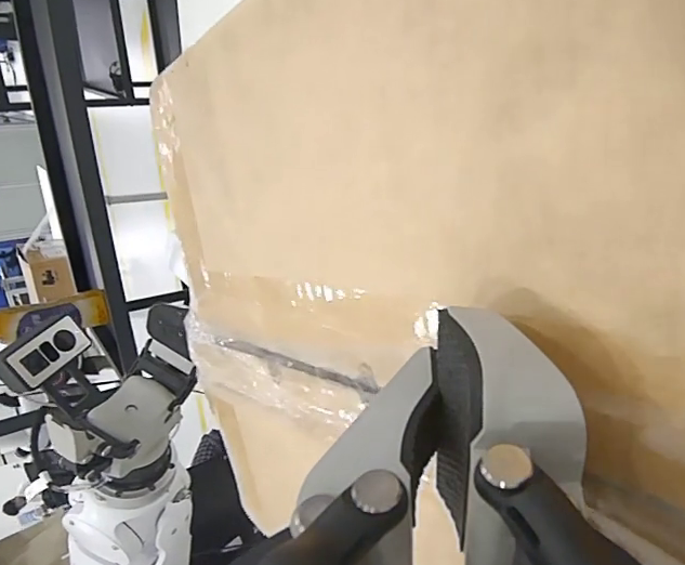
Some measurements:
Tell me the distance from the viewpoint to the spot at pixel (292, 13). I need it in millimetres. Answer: 180
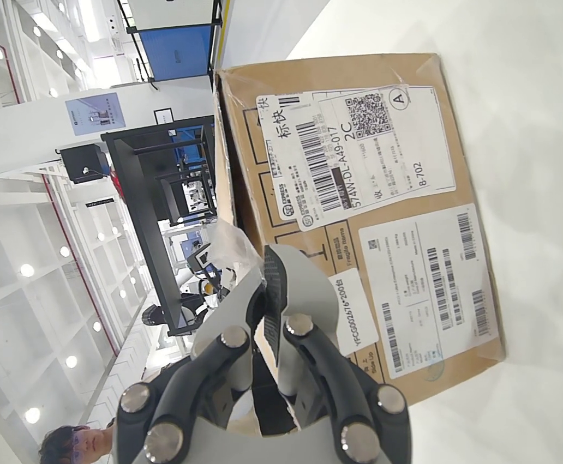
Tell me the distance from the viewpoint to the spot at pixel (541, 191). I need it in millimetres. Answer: 142
